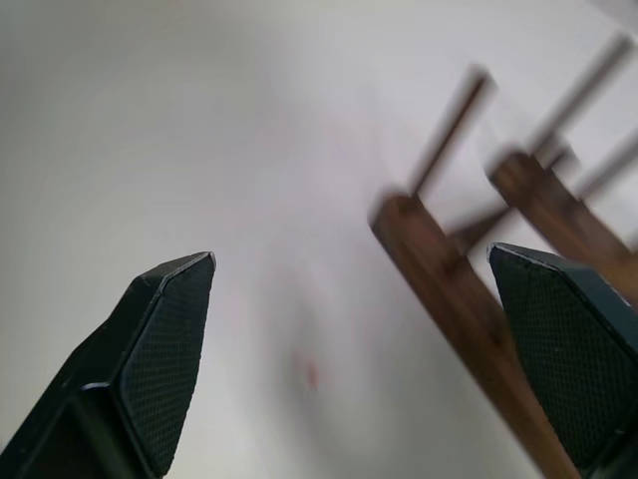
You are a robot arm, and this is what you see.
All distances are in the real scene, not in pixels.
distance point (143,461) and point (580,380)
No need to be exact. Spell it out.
Eight centimetres
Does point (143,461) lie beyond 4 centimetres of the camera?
Yes
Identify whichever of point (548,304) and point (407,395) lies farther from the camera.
Point (407,395)
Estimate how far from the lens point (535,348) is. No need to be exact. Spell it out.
Eight centimetres
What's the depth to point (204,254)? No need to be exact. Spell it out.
Ten centimetres
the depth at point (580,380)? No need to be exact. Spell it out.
Seven centimetres
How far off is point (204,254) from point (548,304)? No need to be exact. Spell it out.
Eight centimetres
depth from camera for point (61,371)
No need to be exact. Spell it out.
Six centimetres
